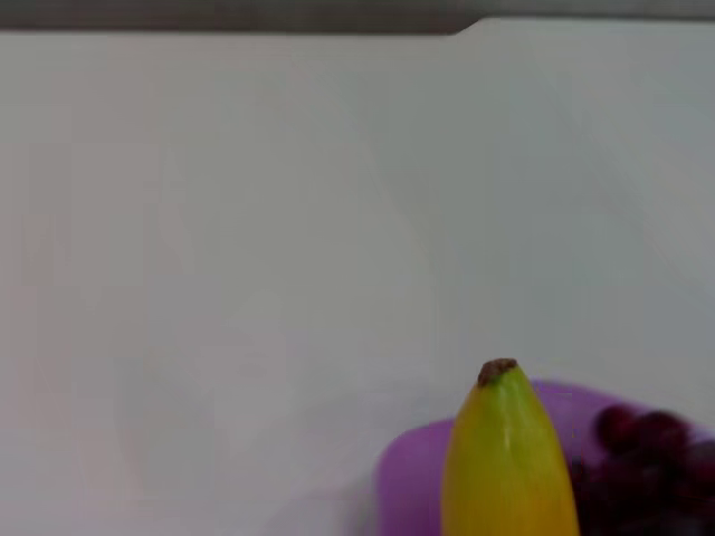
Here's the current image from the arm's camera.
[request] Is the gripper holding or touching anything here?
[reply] No gripper fingers can be seen, so there's no sign of it holding or touching anything.
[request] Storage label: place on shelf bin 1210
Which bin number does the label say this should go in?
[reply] The label says it should go in bin 1210.
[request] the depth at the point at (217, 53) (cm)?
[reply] Depth: 44.9 cm.
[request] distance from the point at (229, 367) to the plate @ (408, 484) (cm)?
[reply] It's about 9.6 cm.
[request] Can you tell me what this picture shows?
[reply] A yellow-green banana-like fruit with a brown tip and a bunch of dark red grapes sit on a purple dish on a pale, whitish surface.
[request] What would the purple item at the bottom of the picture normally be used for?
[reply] It looks like a dish, which is normally used for holding or serving food.
